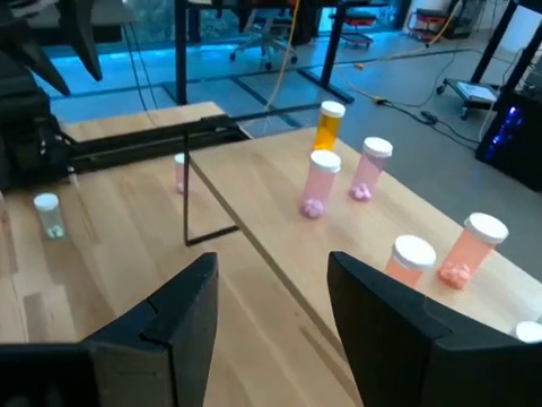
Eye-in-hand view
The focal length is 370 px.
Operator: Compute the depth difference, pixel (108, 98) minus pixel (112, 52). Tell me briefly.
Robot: That's about -57 cm.
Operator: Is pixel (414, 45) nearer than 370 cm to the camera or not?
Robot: no
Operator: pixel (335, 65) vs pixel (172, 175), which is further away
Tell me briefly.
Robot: Probably pixel (335, 65).
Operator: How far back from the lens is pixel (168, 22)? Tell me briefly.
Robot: Pixel (168, 22) sits about 336 cm away.
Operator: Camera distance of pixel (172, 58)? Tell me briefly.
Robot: The depth is 334 cm.
